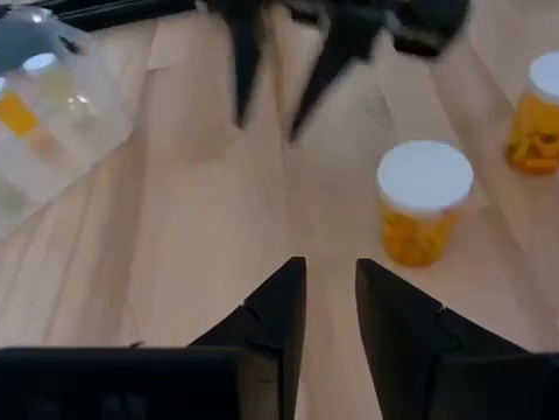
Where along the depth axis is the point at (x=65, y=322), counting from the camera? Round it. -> 0.26m or so.
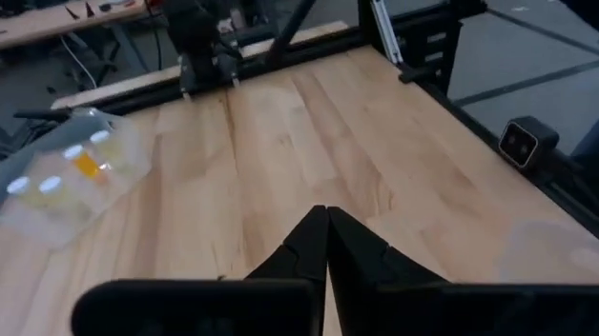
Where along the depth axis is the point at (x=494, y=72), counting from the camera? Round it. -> 2.11m or so.
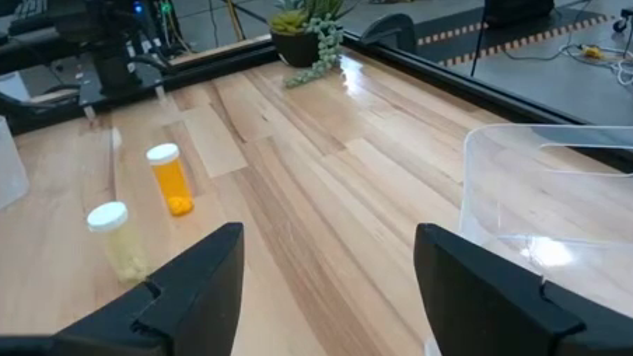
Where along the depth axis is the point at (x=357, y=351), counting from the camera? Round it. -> 0.26m or so.
